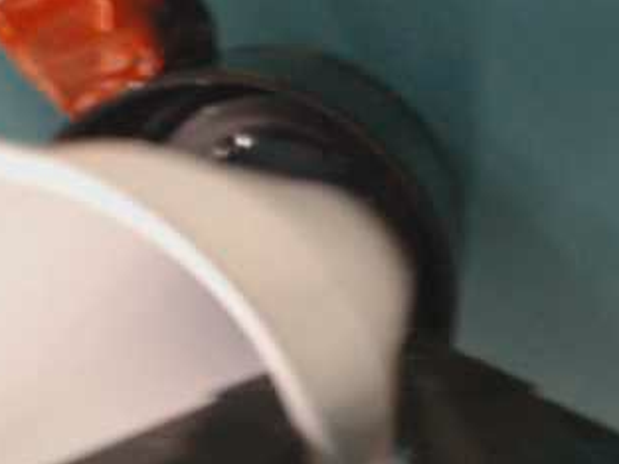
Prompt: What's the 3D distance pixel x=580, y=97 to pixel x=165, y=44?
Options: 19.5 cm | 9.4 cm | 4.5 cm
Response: 9.4 cm

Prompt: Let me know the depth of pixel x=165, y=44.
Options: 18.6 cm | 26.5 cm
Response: 18.6 cm

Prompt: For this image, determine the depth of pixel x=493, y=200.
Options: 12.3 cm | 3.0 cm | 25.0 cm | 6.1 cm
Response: 25.0 cm

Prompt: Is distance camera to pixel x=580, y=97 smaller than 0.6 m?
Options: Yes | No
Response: Yes

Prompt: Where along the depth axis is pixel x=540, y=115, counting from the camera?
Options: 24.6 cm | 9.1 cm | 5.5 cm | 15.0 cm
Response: 24.6 cm

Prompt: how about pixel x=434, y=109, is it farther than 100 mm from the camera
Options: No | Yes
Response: Yes

